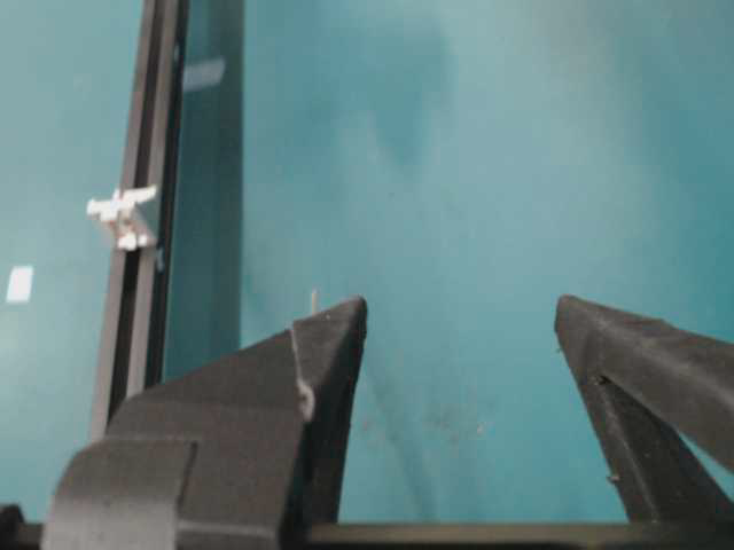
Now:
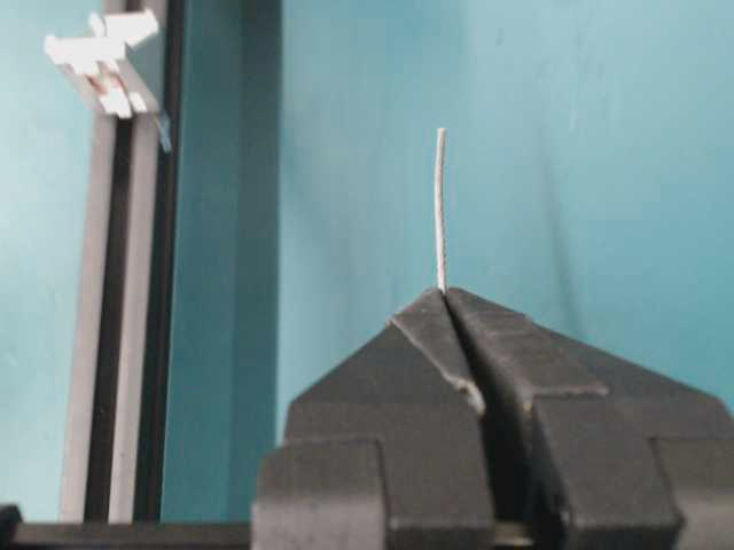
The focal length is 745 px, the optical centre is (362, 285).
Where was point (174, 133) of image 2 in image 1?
[166, 262]
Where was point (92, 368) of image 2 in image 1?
[106, 412]
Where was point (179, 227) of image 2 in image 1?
[168, 331]
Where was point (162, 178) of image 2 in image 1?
[157, 289]
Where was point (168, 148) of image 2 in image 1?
[161, 269]
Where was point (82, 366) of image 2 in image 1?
[98, 411]
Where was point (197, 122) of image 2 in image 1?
[182, 259]
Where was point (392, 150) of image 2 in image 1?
[319, 271]
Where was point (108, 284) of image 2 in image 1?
[118, 358]
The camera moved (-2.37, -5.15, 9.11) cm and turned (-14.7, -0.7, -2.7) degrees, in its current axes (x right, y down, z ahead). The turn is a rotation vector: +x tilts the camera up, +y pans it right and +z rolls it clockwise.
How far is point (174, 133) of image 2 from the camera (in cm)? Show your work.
In image 1: (166, 262)
Lens distortion: small
With the camera's turn undone = (166, 262) rotated by (14.7, 0.7, 2.7) degrees = (173, 56)
Parallax in y = 56 - 133 = -77 px
Pixels from centre = 56 - 285 = -229 px
Depth = (focal length · move down - pixels from centre · move ahead) / parallax = (745 · (-5.15) - (-229) · 9.11) / (-77) = (-3836.75 - (-2086.19)) / (-77) = -1750.56 / (-77) = 22.7 cm
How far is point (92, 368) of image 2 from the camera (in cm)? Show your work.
In image 1: (106, 412)
Lens distortion: small
With the camera's turn undone = (106, 412) rotated by (14.7, 0.7, 2.7) degrees = (117, 208)
Parallax in y = 208 - 368 = -160 px
Pixels from centre = 208 - 285 = -77 px
Depth = (focal length · move down - pixels from centre · move ahead) / parallax = (745 · (-5.15) - (-77) · 9.11) / (-160) = (-3836.75 - (-701.47)) / (-160) = -3135.28 / (-160) = 19.6 cm
